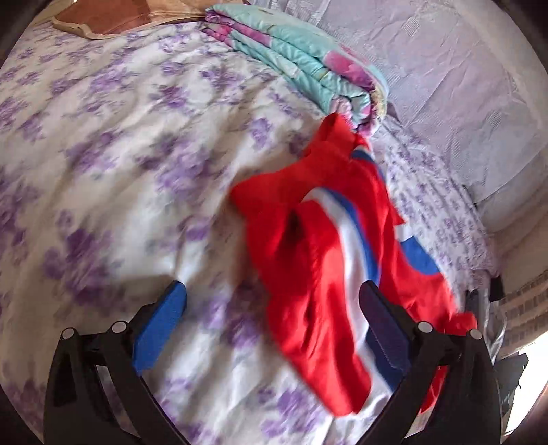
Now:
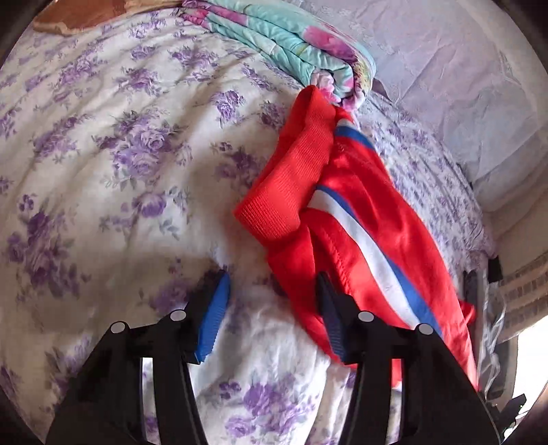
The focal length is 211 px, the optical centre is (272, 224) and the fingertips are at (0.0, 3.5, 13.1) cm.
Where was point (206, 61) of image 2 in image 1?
[234, 84]
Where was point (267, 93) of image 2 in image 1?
[292, 120]
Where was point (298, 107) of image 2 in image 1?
[320, 134]
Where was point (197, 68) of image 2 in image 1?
[227, 91]
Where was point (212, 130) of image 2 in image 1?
[247, 158]
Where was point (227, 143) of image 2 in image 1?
[261, 172]
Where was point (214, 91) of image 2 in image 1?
[246, 117]
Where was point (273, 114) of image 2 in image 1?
[299, 143]
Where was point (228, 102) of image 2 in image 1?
[261, 130]
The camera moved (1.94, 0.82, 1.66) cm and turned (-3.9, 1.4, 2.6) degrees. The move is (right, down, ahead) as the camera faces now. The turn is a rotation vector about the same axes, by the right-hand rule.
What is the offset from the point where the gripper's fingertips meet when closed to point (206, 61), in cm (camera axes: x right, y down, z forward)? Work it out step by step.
In image 1: (234, 84)
Lens distortion: too large to triangulate
Depth ~ 19.2 cm
Right of the camera ~ -8.1 cm
Down from the camera ~ -20.0 cm
Offset = (right, down, depth) - fingertips = (-8.1, -20.0, 19.2) - (0.0, 3.5, 13.1) = (-8.1, -23.5, 6.1) cm
Would closing now pinch that exact spot? no
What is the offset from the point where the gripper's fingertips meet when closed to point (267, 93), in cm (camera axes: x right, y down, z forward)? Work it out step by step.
In image 1: (292, 120)
Lens distortion: too large to triangulate
Depth ~ 21.8 cm
Right of the camera ~ -0.6 cm
Down from the camera ~ -15.8 cm
Offset = (right, down, depth) - fingertips = (-0.6, -15.8, 21.8) - (0.0, 3.5, 13.1) = (-0.6, -19.3, 8.7) cm
Would closing now pinch that exact spot? no
